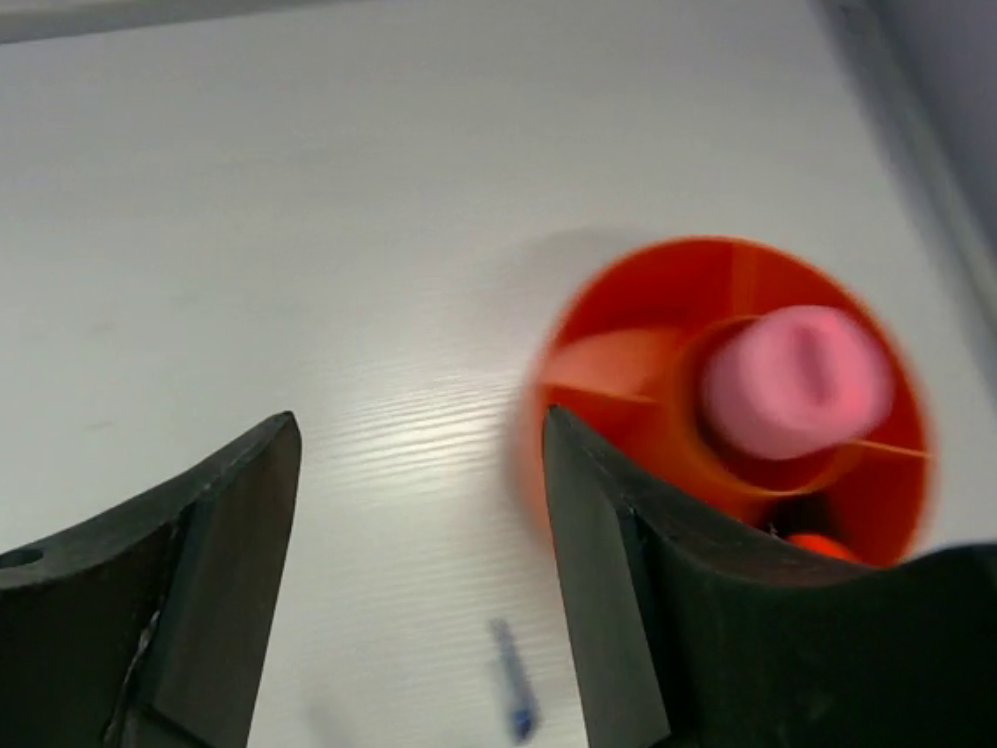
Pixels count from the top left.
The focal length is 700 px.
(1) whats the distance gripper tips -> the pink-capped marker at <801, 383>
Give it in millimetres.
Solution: About 124 mm.
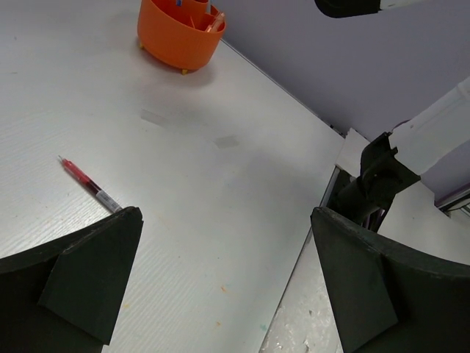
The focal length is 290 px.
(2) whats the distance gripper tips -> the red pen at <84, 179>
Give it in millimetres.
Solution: About 244 mm.
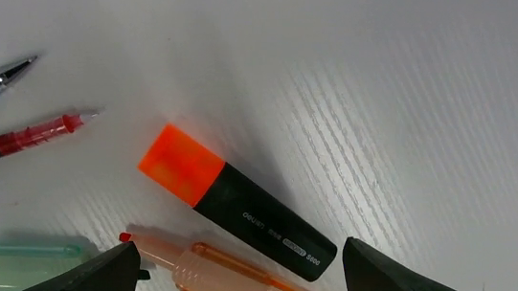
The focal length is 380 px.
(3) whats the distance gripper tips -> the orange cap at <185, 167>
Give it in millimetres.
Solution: About 48 mm.
